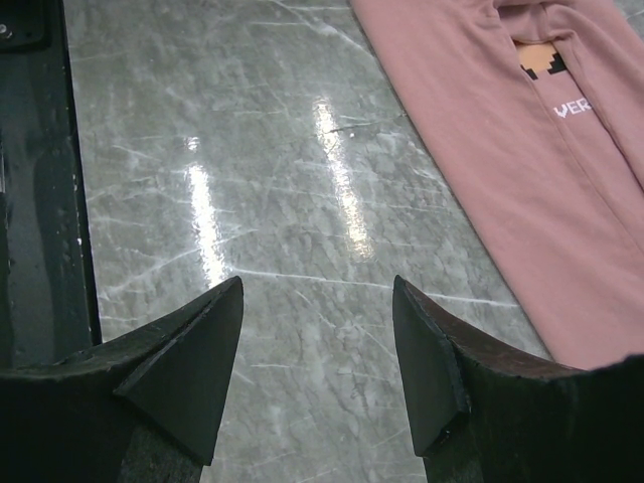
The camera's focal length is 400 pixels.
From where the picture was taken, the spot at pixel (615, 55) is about 0.378 metres away.
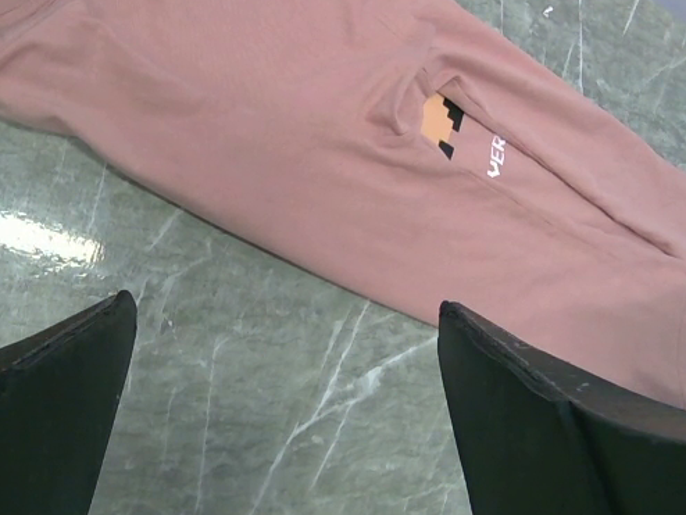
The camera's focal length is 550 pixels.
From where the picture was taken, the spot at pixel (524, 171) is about 0.455 metres away.
